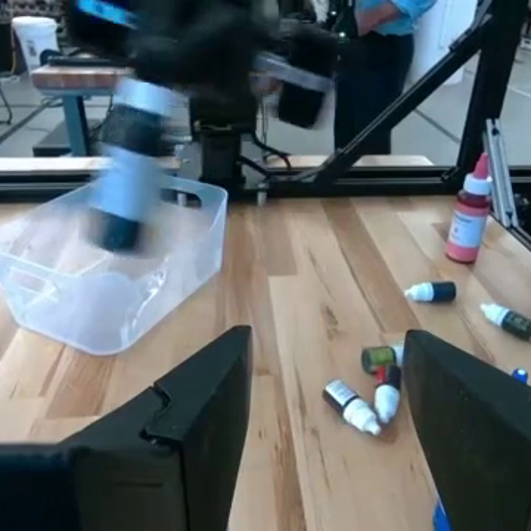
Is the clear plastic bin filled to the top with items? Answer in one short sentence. No, the bin is not filled to the top.
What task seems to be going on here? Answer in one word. Sorting
distance from fingertips to the scattered bottles at (359, 413)? Give it in cm. Just the number. 24
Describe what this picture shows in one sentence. A gripper's dark jaws reach over a wooden table with small bottles lying on it and a clear plastic bin, while a blurred robot arm moves above the bin and a person stands in the background.
L/R offset to the tub at (99, 280) from the tips? Give it in cm. Just the number. Use signs: + is right. -15
Robot, is the bottle at (126, 168) under 30 cm from your finger tips? yes
